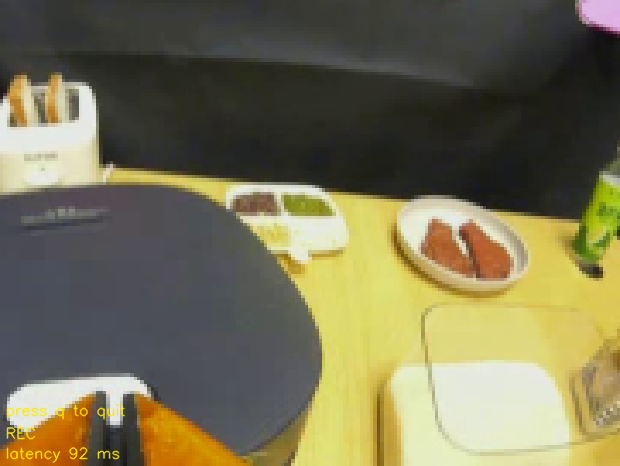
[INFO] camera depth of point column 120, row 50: 26.6 inches.
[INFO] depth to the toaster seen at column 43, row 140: 16.9 inches.
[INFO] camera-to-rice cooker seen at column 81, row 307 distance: 7.1 inches.
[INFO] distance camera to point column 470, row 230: 27.4 inches.
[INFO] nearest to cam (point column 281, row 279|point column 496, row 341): Point column 281, row 279.
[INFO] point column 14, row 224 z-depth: 8.7 inches.
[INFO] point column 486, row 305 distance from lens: 22.1 inches.
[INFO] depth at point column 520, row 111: 32.7 inches.
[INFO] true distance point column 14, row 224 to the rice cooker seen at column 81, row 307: 3.3 inches.
